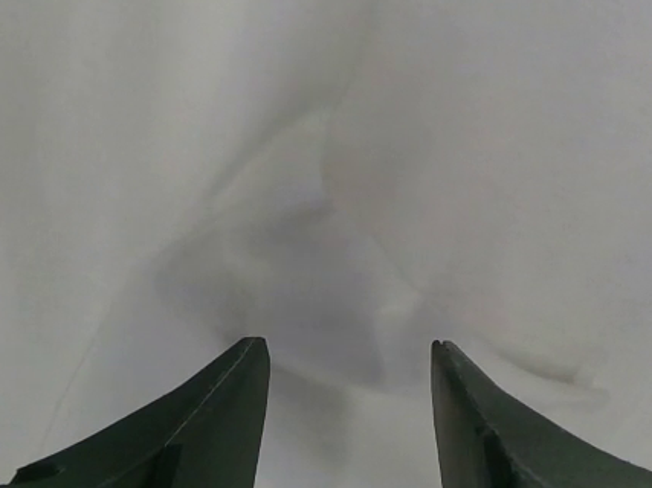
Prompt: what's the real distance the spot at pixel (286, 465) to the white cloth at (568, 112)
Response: 15.0 centimeters

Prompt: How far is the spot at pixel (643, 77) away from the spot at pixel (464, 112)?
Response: 5.7 centimeters

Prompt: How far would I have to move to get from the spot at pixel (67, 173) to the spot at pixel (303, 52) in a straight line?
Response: 7.6 centimeters

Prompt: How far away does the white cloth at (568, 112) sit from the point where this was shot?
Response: 17.6 centimeters

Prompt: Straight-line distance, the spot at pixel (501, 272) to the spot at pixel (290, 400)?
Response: 8.2 centimeters

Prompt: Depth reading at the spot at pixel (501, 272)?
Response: 18.9 centimeters

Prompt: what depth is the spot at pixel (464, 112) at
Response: 17.5 centimeters

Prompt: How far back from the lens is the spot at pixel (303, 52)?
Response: 17.0 centimeters

